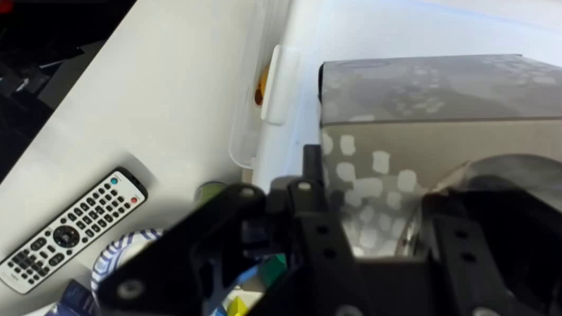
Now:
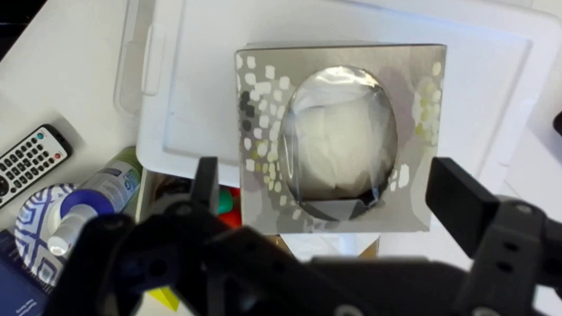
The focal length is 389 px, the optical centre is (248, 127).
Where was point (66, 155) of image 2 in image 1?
[143, 198]
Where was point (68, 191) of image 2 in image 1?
[151, 237]
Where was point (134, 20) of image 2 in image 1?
[212, 49]
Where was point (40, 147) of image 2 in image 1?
[114, 193]
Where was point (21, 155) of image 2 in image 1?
[93, 203]
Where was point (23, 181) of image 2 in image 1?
[95, 230]
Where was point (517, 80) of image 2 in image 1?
out of view
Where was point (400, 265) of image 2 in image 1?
on the gripper
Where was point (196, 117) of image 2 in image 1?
hidden
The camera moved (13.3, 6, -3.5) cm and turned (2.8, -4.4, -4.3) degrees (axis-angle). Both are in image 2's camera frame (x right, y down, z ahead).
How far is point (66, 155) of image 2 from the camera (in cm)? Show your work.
In image 1: (143, 198)
Lens distortion: small
Corrected for the turn = (143, 198) rotated by (-2.8, 4.4, 4.3) degrees = (168, 209)
Disparity in x = 168 - 66 = 102 px
Pixels from centre = 168 - 248 = -80 px
Depth = (focal length * move right - pixels from centre * move ahead) / disparity = (389 * 13.3 - (-80) * (-3.5)) / 102 = (5173.7 - 280) / 102 = 4893.7 / 102 = 48.0 cm
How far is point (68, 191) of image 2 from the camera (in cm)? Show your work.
In image 1: (151, 237)
Lens distortion: small
Corrected for the turn = (151, 237) rotated by (-2.8, 4.4, 4.3) degrees = (172, 249)
Disparity in x = 172 - 68 = 104 px
Pixels from centre = 172 - 248 = -76 px
Depth = (focal length * move right - pixels from centre * move ahead) / disparity = (389 * 13.3 - (-76) * (-3.5)) / 104 = (5173.7 - 266) / 104 = 4907.7 / 104 = 47.2 cm
